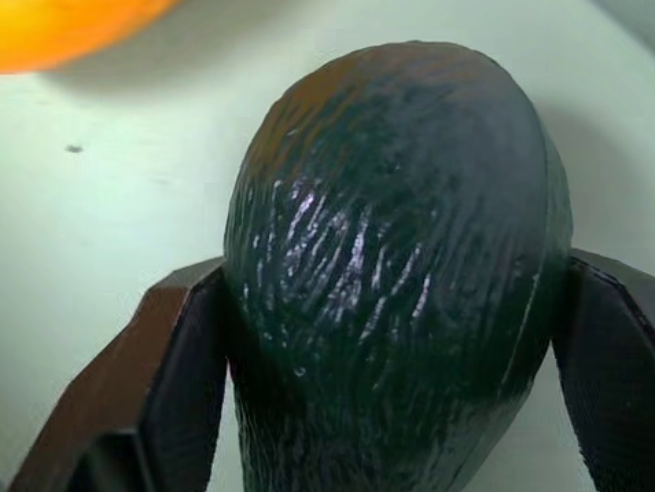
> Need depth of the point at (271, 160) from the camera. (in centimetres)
~8 cm
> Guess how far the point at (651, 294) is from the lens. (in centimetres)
~7 cm
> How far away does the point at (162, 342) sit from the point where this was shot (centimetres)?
~7 cm
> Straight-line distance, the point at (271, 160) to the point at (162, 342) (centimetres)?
~3 cm
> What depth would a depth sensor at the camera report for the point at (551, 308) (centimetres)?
~8 cm
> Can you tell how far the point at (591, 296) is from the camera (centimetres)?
~8 cm
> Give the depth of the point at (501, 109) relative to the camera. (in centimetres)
~8 cm
